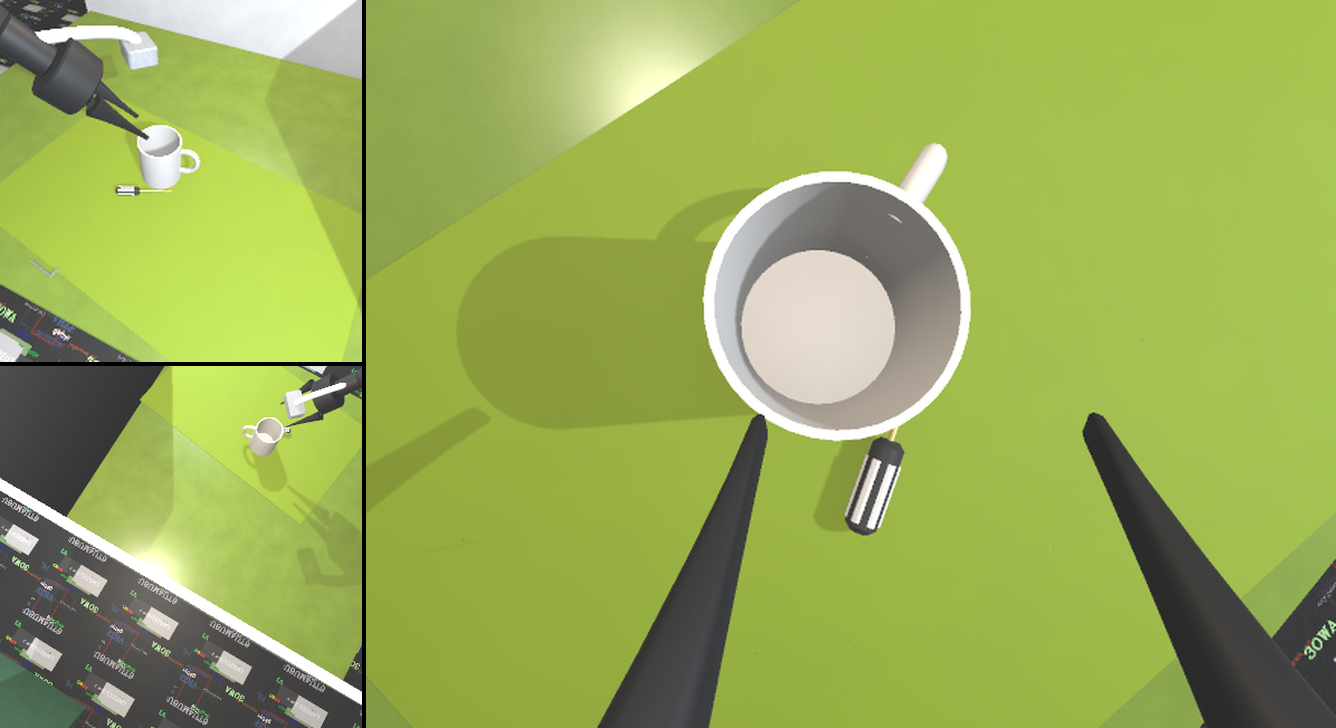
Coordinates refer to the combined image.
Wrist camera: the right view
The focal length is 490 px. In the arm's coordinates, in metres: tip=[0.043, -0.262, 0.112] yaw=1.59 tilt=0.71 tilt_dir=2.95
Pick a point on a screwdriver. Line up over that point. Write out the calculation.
Screwdriver: at (874, 486)
Where the gripper would land if lowered straight down: (841, 386)
Error right in the picture ≈ 0.014 m
Error up in the picture ≈ -0.045 m
Picture right, in the arm's axes = (cos(yaw), sin(yaw)) = (cos(1.59), sin(1.59)) = (-0.019, 1.000)
Picture up, in the arm's axes = (-sin(yaw), cos(yaw)) = (-1.000, -0.019)
Move = error right × picture right + error up × picture up = 0.014 × (-0.019, 1.000) + (-0.045) × (-1.000, -0.019) = (0.045, 0.015) m
New position = tip + move = (0.043, -0.262) + (0.045, 0.015) = (0.088, -0.247) m
Length of the move = √(0.045² + 0.015²) = 0.047 m
Lined up before the move (within 0.02 m)? 0.047 ≥ 0.02, so no
